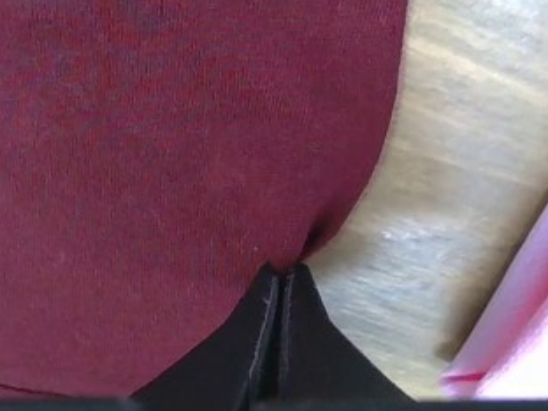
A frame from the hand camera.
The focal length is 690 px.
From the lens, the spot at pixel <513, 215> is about 0.142 metres away.
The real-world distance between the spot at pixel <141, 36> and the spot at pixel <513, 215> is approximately 0.083 metres.
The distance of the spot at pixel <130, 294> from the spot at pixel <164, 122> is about 0.042 metres.
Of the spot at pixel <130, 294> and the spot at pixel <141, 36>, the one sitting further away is the spot at pixel <130, 294>.
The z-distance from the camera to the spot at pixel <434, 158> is 0.137 metres.
